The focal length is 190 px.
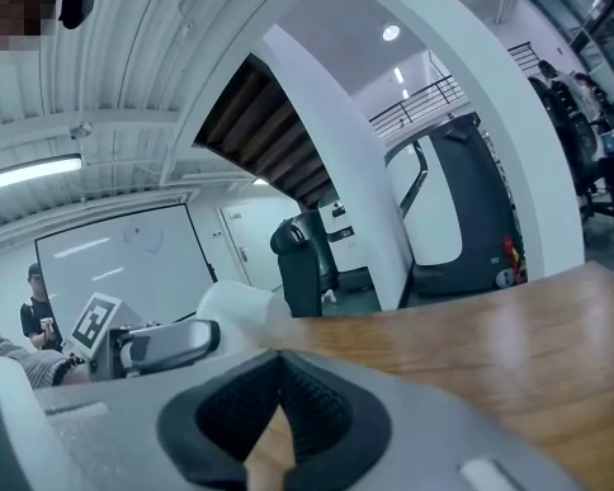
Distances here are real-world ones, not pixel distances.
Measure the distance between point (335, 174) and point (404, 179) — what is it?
0.46 metres

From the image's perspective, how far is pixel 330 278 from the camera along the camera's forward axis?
2153mm

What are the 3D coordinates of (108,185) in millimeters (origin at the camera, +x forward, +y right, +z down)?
(1865, -2832, -922)

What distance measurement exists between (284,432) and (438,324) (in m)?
0.36

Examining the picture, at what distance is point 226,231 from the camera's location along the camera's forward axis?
3.50 metres

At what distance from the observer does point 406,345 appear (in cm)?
33.8

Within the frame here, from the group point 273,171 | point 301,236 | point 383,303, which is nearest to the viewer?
point 301,236

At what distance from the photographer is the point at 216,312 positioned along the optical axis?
5.14 inches

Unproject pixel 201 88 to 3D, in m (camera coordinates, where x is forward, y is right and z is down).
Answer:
(1.300, -0.904, -1.450)

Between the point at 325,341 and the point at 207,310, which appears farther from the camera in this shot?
the point at 325,341

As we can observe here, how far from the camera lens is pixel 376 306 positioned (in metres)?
1.55

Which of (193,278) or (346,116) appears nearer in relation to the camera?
(193,278)

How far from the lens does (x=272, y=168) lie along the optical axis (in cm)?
274.4

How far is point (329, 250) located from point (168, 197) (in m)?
2.70

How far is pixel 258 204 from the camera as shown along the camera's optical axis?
167.03 inches

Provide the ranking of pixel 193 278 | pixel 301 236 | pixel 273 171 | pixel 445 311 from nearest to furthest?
1. pixel 445 311
2. pixel 301 236
3. pixel 193 278
4. pixel 273 171

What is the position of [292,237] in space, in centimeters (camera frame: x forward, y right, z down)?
(96.8, -7.3, -3.9)

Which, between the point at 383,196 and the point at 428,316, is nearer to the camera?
the point at 428,316

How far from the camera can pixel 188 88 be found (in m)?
1.41

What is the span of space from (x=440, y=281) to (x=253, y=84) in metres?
2.37

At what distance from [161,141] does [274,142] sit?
4.809ft

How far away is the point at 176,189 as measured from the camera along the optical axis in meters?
2.62

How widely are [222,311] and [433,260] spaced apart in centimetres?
137.0
